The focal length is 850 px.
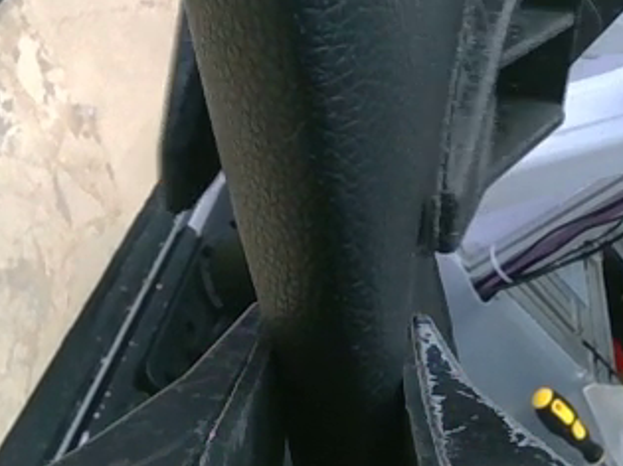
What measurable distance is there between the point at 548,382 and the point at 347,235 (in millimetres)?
795

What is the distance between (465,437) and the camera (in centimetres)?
8.8

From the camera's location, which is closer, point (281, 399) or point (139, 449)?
point (139, 449)

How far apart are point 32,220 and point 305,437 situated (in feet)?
1.246

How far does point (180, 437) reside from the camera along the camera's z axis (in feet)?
0.296

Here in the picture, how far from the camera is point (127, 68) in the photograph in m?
0.599

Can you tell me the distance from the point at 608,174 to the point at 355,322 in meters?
0.401

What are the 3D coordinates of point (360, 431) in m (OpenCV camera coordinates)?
(0.007, 0.027, 0.117)

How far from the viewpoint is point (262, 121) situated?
8.9 centimetres

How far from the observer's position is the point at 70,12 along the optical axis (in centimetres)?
58.1

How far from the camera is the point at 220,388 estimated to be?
0.105 m

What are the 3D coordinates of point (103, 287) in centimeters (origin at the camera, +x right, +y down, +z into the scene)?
(-11.3, 2.9, 48.3)

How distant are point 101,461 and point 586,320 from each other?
39.54 inches

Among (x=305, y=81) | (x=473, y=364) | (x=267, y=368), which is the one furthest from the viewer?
(x=473, y=364)

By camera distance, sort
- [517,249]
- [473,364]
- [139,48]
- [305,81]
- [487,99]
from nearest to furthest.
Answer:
1. [305,81]
2. [487,99]
3. [139,48]
4. [473,364]
5. [517,249]

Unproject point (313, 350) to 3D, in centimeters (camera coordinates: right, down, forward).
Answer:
(0.1, 1.5, 10.9)

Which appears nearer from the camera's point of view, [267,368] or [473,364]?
[267,368]

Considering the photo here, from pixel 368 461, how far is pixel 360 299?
0.029m

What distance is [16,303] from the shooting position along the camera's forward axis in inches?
17.17

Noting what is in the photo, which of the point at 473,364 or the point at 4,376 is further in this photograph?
the point at 473,364

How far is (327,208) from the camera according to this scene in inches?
3.75

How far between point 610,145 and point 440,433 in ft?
1.304

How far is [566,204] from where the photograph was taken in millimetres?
785
